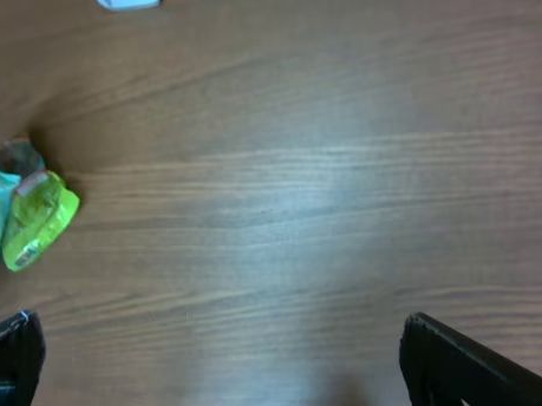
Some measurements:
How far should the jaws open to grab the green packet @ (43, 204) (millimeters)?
A grasp on the green packet @ (43, 204) requires a jaw opening of about 70 mm.
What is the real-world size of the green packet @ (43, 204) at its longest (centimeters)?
Measured end to end, the green packet @ (43, 204) is approximately 12.1 cm.
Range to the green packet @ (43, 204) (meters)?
Seen from the camera, the green packet @ (43, 204) lies at a depth of 0.492 m.
